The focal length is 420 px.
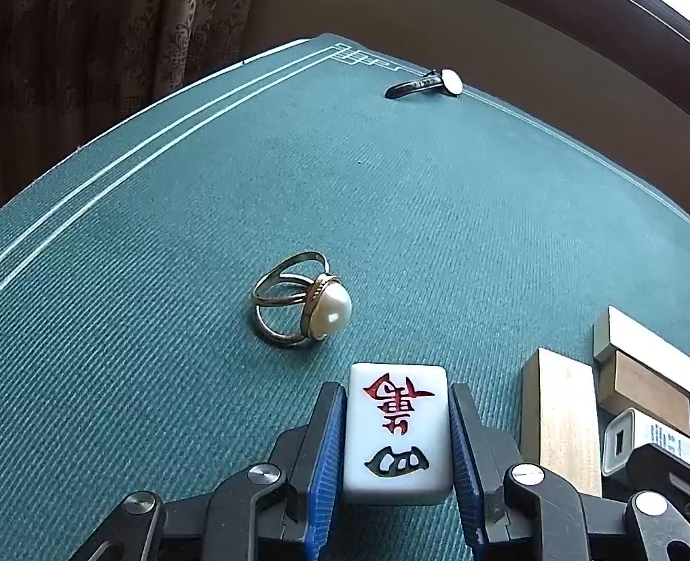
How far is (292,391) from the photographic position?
0.138 m

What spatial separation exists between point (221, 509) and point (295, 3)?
0.761 m

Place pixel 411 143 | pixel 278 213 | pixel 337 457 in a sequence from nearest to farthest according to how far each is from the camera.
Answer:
pixel 337 457 < pixel 278 213 < pixel 411 143

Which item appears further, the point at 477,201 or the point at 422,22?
the point at 422,22

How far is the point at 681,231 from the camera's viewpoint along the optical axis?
1.219 ft

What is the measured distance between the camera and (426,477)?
96mm

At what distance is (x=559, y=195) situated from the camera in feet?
1.006

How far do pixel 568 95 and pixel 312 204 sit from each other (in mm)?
572

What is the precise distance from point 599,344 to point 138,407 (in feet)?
0.680

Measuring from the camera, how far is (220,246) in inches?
6.90

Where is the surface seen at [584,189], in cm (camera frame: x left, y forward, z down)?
(-22.1, 33.7, -8.6)

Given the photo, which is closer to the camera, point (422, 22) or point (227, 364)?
point (227, 364)

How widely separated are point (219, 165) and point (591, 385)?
0.702ft

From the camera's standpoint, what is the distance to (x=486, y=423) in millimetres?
145

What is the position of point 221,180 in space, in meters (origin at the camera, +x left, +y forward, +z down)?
(0.065, 0.207, -0.052)

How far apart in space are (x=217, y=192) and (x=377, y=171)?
0.333 feet

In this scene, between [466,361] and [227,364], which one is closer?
[227,364]

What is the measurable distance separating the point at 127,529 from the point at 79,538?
0.050m

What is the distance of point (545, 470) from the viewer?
73 millimetres

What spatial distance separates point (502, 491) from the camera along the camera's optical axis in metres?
0.071

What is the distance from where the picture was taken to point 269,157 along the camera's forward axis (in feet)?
0.769

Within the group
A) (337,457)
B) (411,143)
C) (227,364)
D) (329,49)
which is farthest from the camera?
(329,49)

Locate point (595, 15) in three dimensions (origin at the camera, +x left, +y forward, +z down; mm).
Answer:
(-376, 466, -419)
